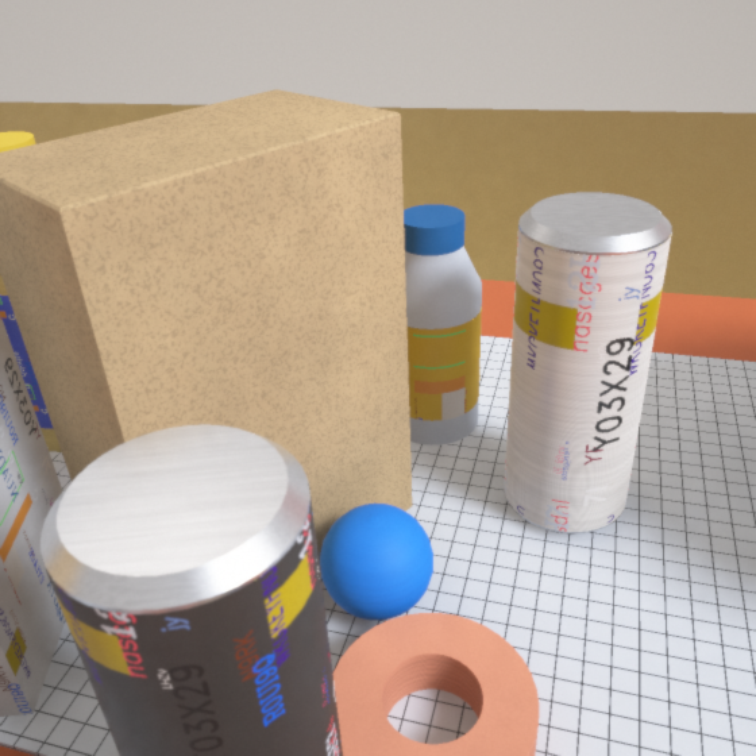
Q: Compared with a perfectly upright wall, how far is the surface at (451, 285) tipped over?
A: 26°
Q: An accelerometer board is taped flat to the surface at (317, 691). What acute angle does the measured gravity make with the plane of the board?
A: 0°
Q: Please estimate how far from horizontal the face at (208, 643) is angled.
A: 90°
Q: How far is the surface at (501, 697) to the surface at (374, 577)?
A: 57 mm
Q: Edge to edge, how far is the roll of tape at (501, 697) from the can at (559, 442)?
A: 70 mm
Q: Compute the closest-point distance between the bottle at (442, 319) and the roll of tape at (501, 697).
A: 121 mm
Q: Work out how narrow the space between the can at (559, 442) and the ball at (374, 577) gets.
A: 52 mm
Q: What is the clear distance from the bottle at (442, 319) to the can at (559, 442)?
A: 36 mm
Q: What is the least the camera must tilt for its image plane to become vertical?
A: 32°
